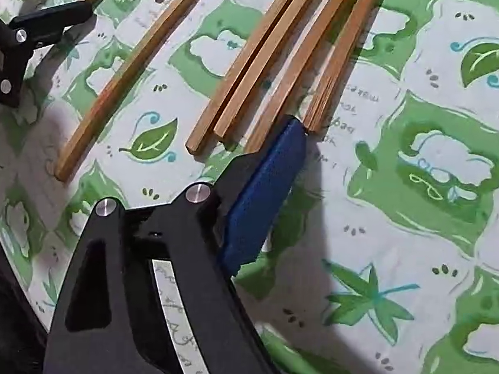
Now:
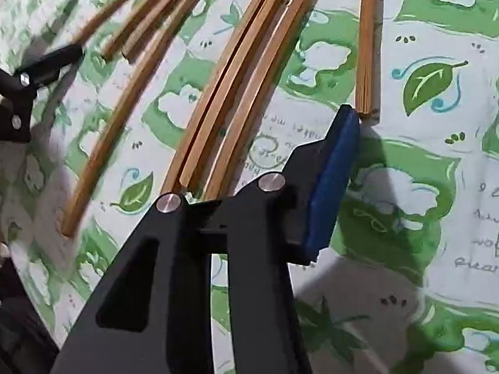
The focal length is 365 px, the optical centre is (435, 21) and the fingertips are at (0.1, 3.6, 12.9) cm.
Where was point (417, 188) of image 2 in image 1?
[473, 159]
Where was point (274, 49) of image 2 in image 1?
[333, 8]
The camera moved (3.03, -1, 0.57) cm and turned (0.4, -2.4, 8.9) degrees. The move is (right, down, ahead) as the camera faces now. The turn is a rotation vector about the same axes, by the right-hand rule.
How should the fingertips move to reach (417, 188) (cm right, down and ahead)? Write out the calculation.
Match in image 1: (473, 159)
Lens distortion: noticeable, but triangulation still works here
Without the rotation = (473, 159) rotated by (-0.4, 2.4, -8.9) degrees = (510, 154)
Shift in x = 510 − 417 = 93 px
Pixels from centre = 510 − 435 = 75 px
Depth = (focal length × move right − pixels from centre × move ahead) ÷ shift = (365 × 3.03 − 75 × 0.57) ÷ 93 = (1105.95 − 42.75) ÷ 93 = 1063.2 ÷ 93 = 11.4 cm
Right of the camera ≈ -0.6 cm
Down from the camera ≈ 5.7 cm
Offset = (right, down, depth) − fingertips = (-0.6, 5.7, 11.4) − (0.1, 3.6, 12.9) = (-0.7, 2.1, -1.5) cm
Between the fingers? maybe
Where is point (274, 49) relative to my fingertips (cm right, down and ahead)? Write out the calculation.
Match in image 1: (333, 8)
Lens distortion: too large to triangulate
Depth ≈ 14.3 cm
Right of the camera ≈ -6.8 cm
Down from the camera ≈ 1.2 cm
Offset = (right, down, depth) − fingertips = (-6.8, 1.2, 14.3) − (0.1, 3.6, 12.9) = (-6.9, -2.4, 1.4) cm
Between the fingers? no
